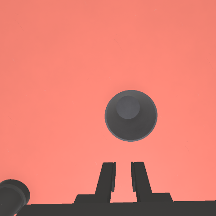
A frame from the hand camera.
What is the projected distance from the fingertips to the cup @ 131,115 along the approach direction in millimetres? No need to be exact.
203 mm more.

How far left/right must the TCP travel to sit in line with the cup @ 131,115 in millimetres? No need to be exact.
20 mm to the right.

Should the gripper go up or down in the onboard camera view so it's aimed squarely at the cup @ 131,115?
Move the hand up.

